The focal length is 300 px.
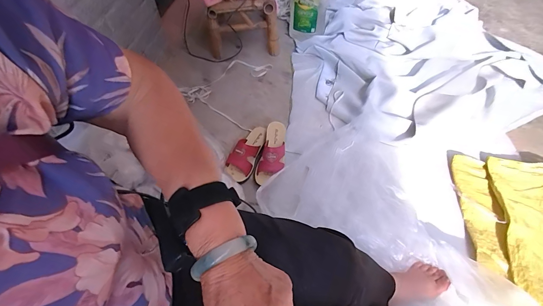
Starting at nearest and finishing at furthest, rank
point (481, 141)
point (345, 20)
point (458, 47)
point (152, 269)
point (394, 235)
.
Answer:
point (152, 269) → point (394, 235) → point (481, 141) → point (458, 47) → point (345, 20)

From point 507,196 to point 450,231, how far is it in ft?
0.749

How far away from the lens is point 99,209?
0.228 metres

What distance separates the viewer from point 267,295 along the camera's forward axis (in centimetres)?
25.4

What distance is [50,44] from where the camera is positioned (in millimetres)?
204

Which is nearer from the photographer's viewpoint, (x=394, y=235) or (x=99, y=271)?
(x=99, y=271)

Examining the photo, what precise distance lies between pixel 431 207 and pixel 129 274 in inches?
33.33

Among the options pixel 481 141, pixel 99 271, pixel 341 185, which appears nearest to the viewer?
pixel 99 271

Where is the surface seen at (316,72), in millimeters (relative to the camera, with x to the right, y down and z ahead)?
(188, -339, 1262)

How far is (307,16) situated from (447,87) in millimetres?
670

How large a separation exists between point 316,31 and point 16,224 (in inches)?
58.48

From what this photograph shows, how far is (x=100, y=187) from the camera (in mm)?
235

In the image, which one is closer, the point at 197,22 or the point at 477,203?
the point at 477,203

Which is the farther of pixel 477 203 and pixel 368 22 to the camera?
pixel 368 22

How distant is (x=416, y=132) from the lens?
1029 millimetres

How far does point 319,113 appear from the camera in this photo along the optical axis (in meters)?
1.122

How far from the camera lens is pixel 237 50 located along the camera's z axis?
1425 millimetres

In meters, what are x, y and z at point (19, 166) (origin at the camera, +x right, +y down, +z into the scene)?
(-0.169, 0.009, 0.200)

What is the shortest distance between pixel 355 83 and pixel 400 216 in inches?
24.66

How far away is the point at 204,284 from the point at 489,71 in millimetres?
1454

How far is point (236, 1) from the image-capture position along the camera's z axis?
1.181 m

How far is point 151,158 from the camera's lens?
297mm

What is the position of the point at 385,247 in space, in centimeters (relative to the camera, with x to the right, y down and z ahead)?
(26.6, 22.1, 69.7)
